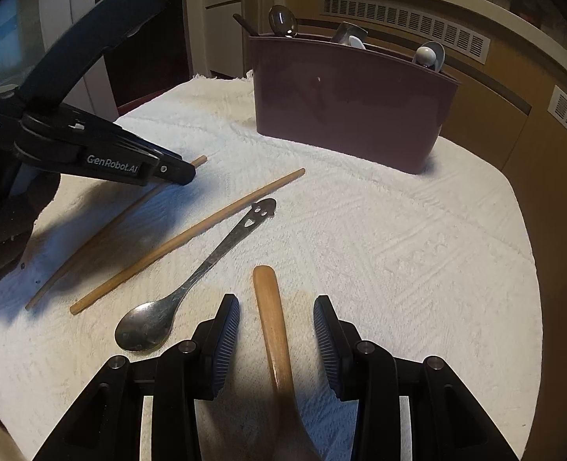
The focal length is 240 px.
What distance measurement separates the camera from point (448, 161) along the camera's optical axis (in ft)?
0.78

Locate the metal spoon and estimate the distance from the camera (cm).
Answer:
[195,282], 13.2 cm

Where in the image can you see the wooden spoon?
[272,325]

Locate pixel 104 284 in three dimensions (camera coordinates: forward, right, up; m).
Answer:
(0.122, -0.116, -0.034)

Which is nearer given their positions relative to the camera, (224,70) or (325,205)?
(325,205)

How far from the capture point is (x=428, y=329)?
0.12 metres

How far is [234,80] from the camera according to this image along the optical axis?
1.200 feet

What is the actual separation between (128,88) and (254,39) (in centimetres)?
230.4

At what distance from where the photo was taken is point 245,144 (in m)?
0.23

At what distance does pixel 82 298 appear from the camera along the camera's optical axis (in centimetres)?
11.5

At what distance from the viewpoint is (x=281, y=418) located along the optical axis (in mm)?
88

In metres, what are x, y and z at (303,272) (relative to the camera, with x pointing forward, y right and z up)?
(0.141, 0.012, -0.024)

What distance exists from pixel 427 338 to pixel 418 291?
31 mm

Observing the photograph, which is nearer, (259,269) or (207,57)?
(259,269)

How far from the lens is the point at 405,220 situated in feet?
0.56

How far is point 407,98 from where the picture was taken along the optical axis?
0.16 metres

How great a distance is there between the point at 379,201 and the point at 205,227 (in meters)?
0.13

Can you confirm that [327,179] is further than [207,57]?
No

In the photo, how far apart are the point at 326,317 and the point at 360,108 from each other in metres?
0.17
